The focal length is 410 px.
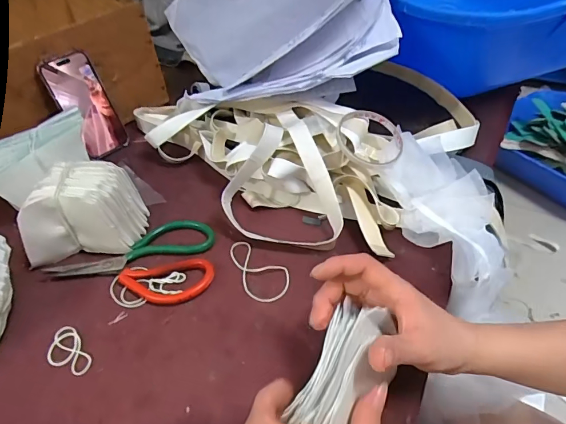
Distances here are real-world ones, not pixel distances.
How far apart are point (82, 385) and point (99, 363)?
0.91 inches

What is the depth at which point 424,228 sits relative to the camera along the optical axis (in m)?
0.472

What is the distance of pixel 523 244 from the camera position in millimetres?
1354

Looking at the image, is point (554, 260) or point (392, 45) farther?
point (554, 260)

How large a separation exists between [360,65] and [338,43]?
0.058 metres

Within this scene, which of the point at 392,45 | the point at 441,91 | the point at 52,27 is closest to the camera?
the point at 392,45

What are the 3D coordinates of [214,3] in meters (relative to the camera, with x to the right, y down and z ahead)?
(-0.101, -0.309, 0.615)

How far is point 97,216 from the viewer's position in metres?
0.450

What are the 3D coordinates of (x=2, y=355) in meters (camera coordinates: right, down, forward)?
(-0.271, 0.139, 0.400)

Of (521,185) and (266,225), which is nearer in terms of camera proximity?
(266,225)

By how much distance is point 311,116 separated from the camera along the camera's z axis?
531 mm

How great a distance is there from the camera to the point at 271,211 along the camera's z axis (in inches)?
20.95

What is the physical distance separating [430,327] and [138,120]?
0.552 meters

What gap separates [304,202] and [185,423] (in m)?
0.285

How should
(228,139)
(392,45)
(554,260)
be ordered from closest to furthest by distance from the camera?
(392,45), (228,139), (554,260)

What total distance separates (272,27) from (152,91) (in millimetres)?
240

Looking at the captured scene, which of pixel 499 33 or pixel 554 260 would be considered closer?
pixel 499 33

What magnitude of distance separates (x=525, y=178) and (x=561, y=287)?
0.397 meters

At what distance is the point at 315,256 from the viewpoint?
0.475 m

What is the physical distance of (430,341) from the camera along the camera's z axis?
300mm

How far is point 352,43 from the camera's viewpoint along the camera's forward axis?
0.533 meters

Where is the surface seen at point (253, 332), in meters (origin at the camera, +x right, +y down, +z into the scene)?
(-0.029, 0.118, 0.403)

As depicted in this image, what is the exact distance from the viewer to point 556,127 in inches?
56.99
